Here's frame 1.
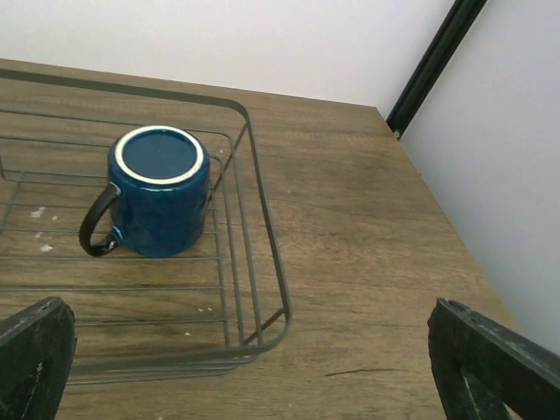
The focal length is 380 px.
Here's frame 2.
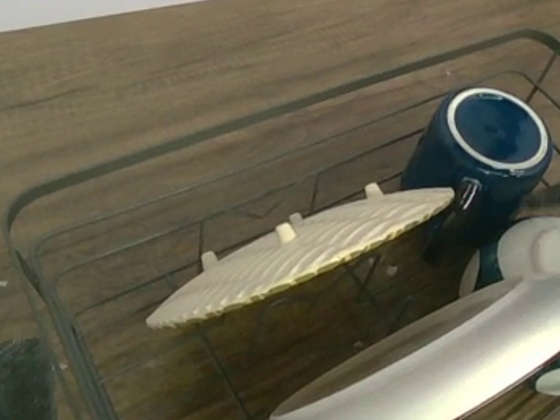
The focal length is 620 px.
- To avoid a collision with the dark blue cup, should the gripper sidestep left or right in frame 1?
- Right.
